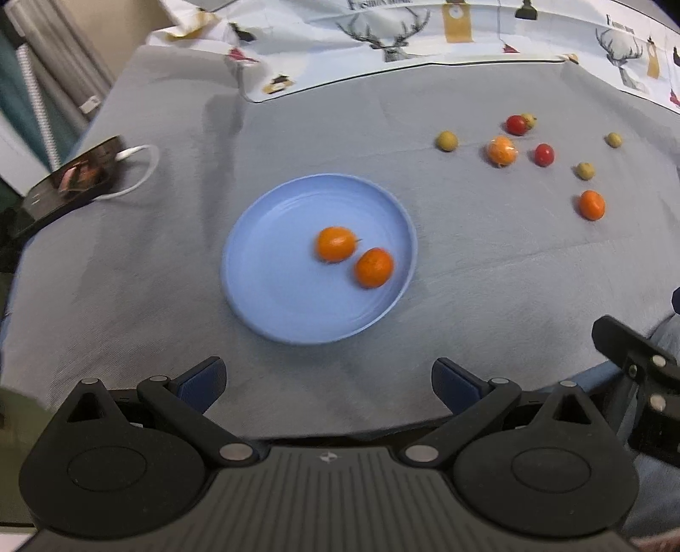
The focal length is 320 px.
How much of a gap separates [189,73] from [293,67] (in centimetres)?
26.4

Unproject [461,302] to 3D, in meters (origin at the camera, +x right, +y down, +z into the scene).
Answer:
(0.127, 0.019, 0.293)

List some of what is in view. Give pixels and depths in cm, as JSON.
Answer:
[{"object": "black phone", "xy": [72, 178], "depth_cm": 23.1}, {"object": "blue plate", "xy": [272, 297], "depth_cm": 31.8}]

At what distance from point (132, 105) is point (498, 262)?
1.539 ft

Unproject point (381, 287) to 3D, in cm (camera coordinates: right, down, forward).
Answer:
(4.8, 0.4, 30.2)

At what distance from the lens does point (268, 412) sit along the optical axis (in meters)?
0.268

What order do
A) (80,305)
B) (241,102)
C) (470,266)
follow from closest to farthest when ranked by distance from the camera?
1. (80,305)
2. (470,266)
3. (241,102)

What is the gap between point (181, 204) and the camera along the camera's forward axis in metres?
0.306

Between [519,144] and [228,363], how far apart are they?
0.463 m

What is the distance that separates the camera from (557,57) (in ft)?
1.279

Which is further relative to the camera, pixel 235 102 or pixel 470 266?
pixel 235 102

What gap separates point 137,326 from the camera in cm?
22.8

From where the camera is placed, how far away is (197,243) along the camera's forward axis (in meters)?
0.312

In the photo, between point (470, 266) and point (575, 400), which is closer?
point (575, 400)

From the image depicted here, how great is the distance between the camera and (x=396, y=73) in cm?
46.4

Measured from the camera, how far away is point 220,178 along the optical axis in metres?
0.373

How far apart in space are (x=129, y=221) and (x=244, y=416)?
210 millimetres

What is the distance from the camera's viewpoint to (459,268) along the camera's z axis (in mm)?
309
